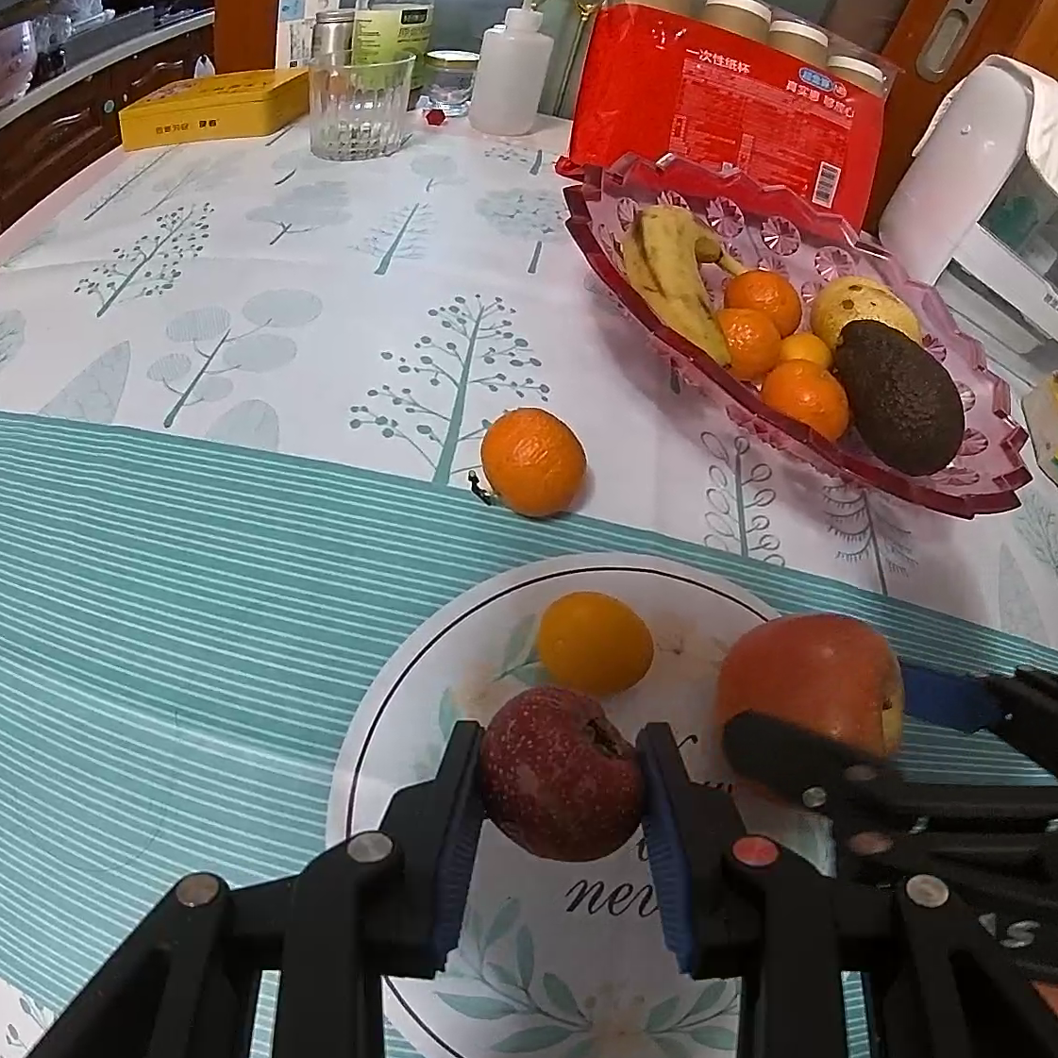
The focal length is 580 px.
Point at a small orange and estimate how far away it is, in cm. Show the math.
Location: (595, 640)
Endpoints: (538, 628), (653, 660)
Apparent span = √((653 − 538)² + (660 − 628)²) = 119 px
Actual span ≈ 3.8 cm
Distance from the camera = focal length × actual span / apparent span = 580 × 3.8 / 119 = 18.5 cm
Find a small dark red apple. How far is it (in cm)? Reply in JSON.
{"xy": [562, 772], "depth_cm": 9.9}
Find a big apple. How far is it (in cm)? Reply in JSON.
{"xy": [812, 678], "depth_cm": 15.5}
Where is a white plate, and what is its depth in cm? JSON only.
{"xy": [481, 1041], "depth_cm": 13.7}
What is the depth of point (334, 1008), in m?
0.049
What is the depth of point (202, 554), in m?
0.185
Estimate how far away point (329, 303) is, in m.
0.255
